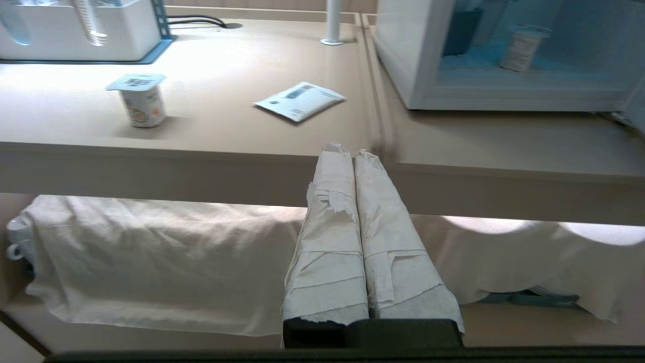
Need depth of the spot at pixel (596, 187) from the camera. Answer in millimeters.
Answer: Roughly 441 millimeters.
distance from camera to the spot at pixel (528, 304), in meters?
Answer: 0.802 meters.
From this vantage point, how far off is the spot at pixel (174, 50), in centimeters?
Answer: About 73.3 centimeters.
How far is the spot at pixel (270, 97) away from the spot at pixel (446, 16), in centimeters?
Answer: Approximately 29.3 centimeters.
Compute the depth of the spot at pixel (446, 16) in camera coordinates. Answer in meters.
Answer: The camera is 0.422 meters from the spot at pixel (446, 16).
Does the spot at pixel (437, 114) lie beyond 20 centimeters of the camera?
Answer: Yes.
